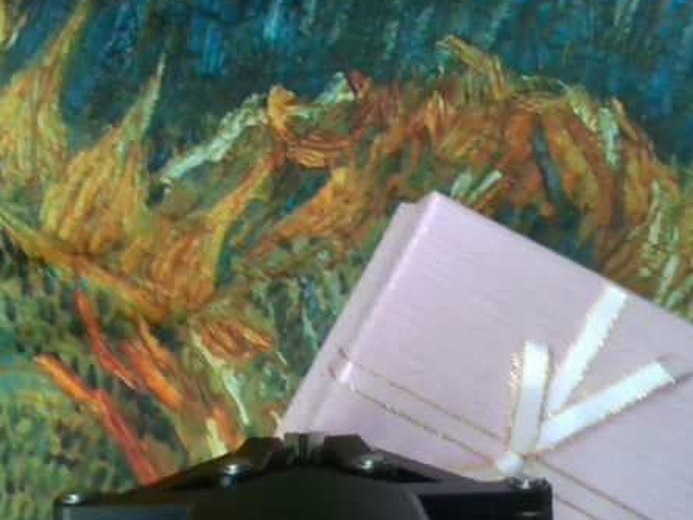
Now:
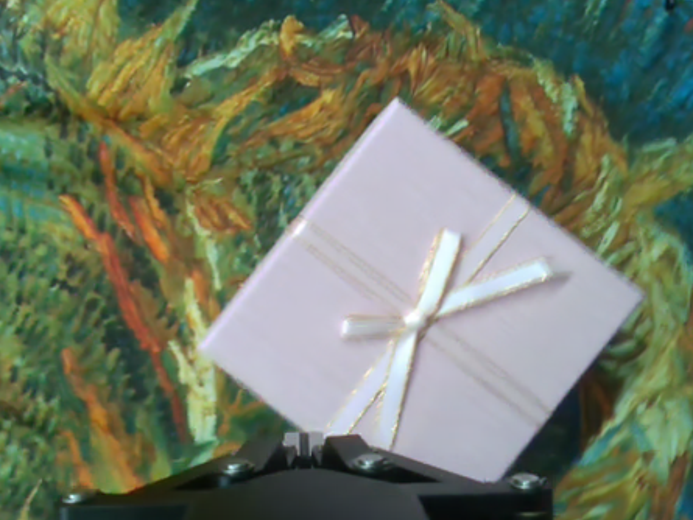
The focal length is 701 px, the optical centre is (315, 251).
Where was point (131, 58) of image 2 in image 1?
[90, 172]
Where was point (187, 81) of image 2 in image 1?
[166, 187]
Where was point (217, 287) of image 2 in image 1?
[244, 421]
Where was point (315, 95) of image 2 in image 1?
[324, 178]
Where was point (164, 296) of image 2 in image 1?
[184, 446]
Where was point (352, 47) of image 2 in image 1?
[357, 110]
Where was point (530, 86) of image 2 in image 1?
[565, 118]
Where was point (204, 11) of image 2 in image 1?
[171, 98]
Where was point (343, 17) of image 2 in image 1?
[339, 76]
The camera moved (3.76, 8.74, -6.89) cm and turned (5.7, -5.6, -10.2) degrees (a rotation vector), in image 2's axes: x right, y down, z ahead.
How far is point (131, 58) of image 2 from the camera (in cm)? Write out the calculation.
Same point in image 1: (90, 172)
Lens distortion: small
Without the rotation = (90, 172) rotated by (-5.7, 5.6, 10.2) degrees = (175, 212)
Disparity in y = 212 - 58 = 154 px
Pixels from centre = 212 - 251 = -39 px
Depth = (focal length × move down - pixels from centre × move ahead) / disparity = (701 × 8.74 - (-39) × (-6.89)) / 154 = (6126.74 - 268.71) / 154 = 5858.03 / 154 = 38.0 cm
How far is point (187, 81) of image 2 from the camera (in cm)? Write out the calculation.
Same point in image 1: (166, 187)
Lens distortion: small
Without the rotation = (166, 187) rotated by (-5.7, 5.6, 10.2) degrees = (244, 238)
Disparity in y = 238 - 81 = 157 px
Pixels from centre = 238 - 251 = -13 px
Depth = (focal length × move down - pixels from centre × move ahead) / disparity = (701 × 8.74 - (-13) × (-6.89)) / 157 = (6126.74 - 89.57) / 157 = 6037.17 / 157 = 38.5 cm
